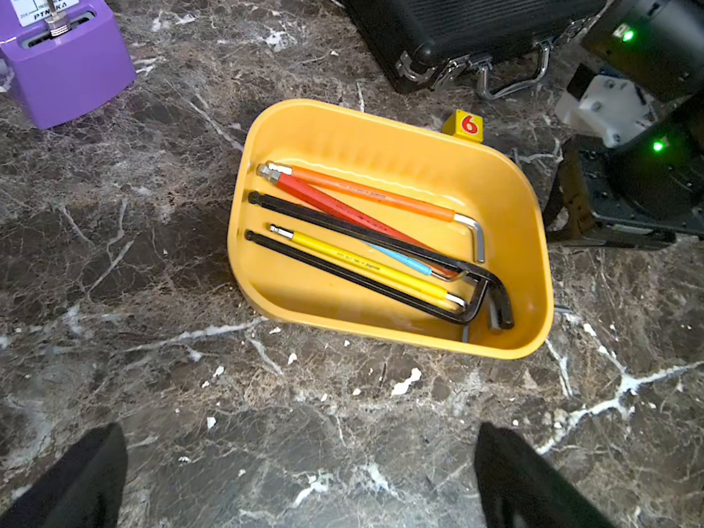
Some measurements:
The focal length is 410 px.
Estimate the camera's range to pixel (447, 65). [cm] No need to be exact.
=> roughly 40 centimetres
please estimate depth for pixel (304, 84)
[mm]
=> roughly 390 millimetres
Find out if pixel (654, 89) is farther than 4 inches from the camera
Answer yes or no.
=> yes
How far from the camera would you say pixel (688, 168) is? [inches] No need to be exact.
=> roughly 10 inches
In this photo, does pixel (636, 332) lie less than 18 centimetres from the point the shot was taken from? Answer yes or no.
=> no
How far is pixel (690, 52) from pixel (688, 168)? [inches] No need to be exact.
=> roughly 3 inches
